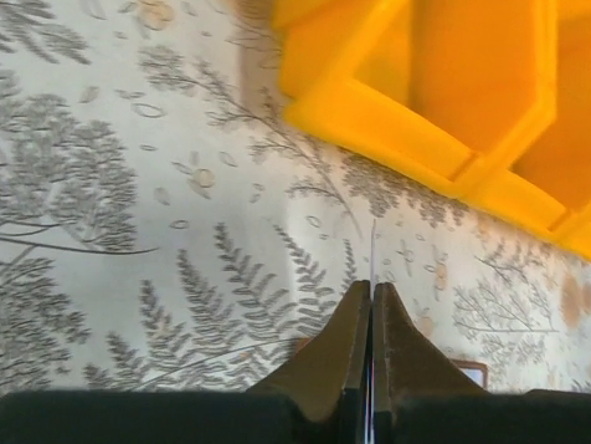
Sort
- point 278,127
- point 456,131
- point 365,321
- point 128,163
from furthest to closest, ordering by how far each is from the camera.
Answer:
point 456,131 > point 278,127 > point 128,163 > point 365,321

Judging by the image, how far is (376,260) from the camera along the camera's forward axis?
0.279m

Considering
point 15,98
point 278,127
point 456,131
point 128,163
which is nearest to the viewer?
point 15,98

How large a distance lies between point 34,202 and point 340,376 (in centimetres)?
13.5

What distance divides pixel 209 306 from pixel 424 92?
0.180 meters

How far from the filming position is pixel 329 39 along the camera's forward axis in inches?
8.35

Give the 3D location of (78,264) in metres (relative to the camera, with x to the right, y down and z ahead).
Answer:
(-0.070, 0.014, 0.187)

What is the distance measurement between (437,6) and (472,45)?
44 mm

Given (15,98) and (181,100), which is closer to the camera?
(15,98)

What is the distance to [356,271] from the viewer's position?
0.269 m

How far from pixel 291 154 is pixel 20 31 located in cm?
11.1

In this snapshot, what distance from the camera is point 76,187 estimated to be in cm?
18.9

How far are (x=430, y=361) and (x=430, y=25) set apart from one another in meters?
0.277

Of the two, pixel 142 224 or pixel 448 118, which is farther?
pixel 448 118

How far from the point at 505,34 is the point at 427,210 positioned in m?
0.108

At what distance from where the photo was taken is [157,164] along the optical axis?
208 millimetres

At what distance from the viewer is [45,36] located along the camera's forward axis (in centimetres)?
18.8

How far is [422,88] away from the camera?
30.9cm

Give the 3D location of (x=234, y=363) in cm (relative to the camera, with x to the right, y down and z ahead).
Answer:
(-2.4, 5.7, 21.9)

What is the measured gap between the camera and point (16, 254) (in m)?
0.176

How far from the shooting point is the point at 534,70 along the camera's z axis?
25.5 cm

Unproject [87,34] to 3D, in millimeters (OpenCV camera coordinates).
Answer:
(-70, -65, 197)

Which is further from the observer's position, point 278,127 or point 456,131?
point 456,131
